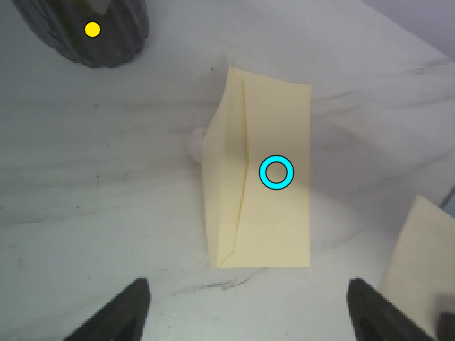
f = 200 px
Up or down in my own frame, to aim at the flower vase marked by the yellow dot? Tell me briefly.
Should be up.
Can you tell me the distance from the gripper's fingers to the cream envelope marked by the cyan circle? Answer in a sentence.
It measures 165 mm.
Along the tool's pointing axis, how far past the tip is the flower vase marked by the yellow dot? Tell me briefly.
Roughly 143 mm.
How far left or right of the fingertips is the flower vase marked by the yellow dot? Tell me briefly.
About 134 mm left, I think.
